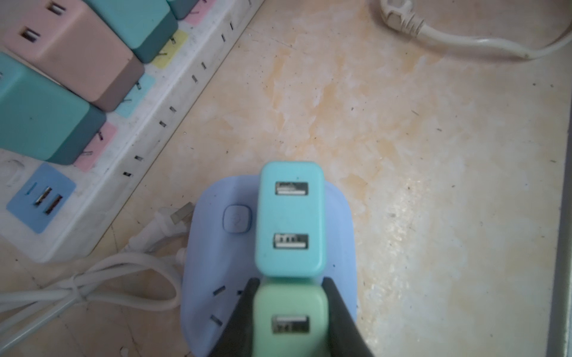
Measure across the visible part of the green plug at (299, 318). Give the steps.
Actual size ≈ 2.5 cm
Edges: (253, 318), (328, 318)
Size in pixels = 328 − 253 = 75 px
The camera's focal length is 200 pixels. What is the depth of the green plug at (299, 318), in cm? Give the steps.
Depth = focal length × actual size ÷ size in pixels = 200 × 2.5 ÷ 75 = 6.7 cm
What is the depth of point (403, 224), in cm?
14.4
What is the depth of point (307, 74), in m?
0.176
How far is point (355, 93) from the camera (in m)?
0.170
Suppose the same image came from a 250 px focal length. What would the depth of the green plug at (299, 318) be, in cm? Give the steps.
Depth = focal length × actual size ÷ size in pixels = 250 × 2.5 ÷ 75 = 8.3 cm
